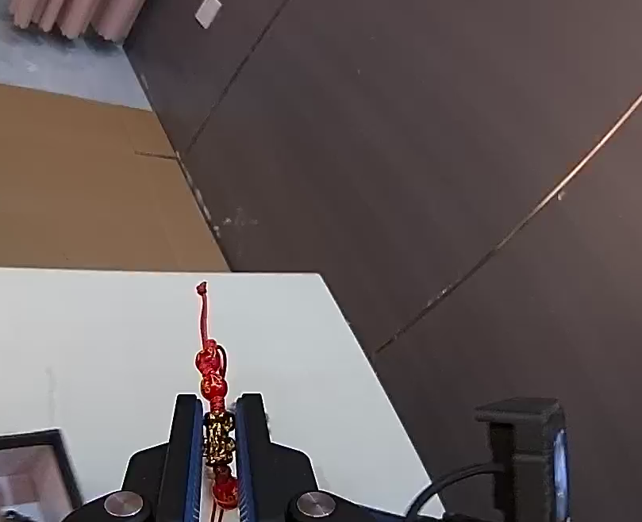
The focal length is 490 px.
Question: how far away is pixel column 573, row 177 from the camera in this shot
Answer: 64.9 centimetres

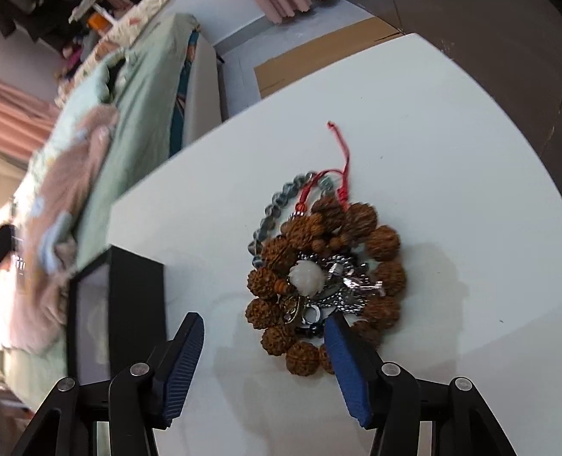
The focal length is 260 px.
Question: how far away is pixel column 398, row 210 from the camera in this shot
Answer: 14.7 centimetres

